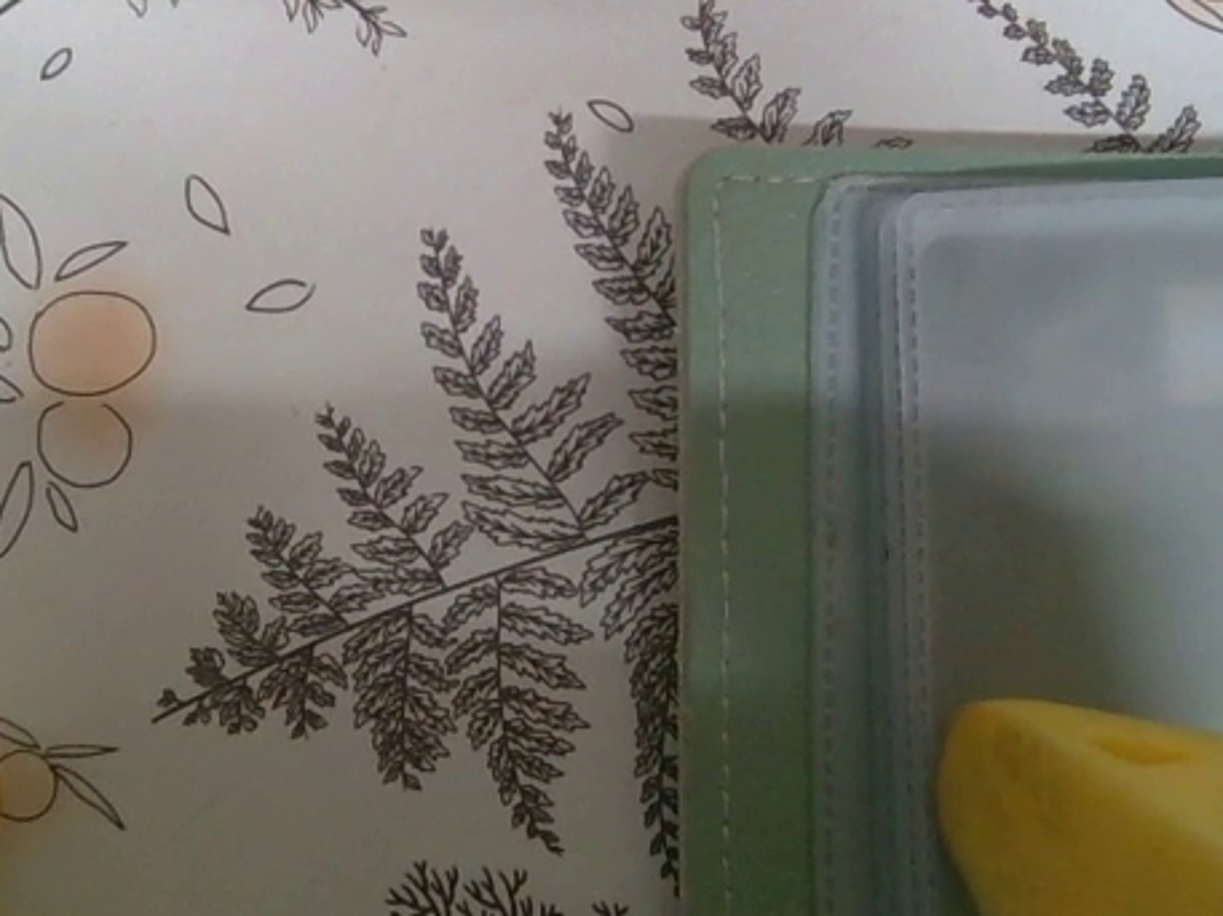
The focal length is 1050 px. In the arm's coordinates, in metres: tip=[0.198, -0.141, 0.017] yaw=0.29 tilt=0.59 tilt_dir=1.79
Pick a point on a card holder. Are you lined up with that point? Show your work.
Card holder: pixel (747, 526)
Going straight down, the gripper lands at: (503, 729)
Gap right in the picture ≈ 0.022 m
Gap up in the picture ≈ 0.019 m
Picture right, in the arm's axes = (cos(yaw), sin(yaw)) = (cos(0.29), sin(0.29)) = (0.958, 0.286)
Picture up, in the arm's axes = (-sin(yaw), cos(yaw)) = (-0.286, 0.958)
Move = gap right × picture right + gap up × picture up = 0.022 × (0.958, 0.286) + 0.019 × (-0.286, 0.958) = (0.016, 0.024) m
New position = tip + move = (0.198, -0.141) + (0.016, 0.024) = (0.214, -0.117) m
Distance to move = √(0.016² + 0.024²) = 0.029 m
Lined up (within 0.02 m)? 0.029 ≥ 0.02, so no
